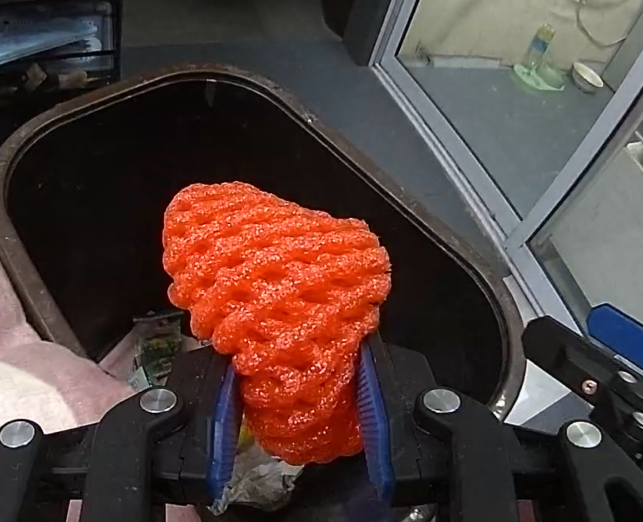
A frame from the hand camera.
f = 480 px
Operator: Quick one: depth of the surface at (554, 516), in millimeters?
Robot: 65 millimetres
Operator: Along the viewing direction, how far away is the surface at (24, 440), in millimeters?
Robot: 64 millimetres
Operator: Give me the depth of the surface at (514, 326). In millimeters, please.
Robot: 245 millimetres
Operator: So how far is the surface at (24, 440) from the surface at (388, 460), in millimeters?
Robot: 61 millimetres
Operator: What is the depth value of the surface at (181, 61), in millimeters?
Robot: 1365 millimetres
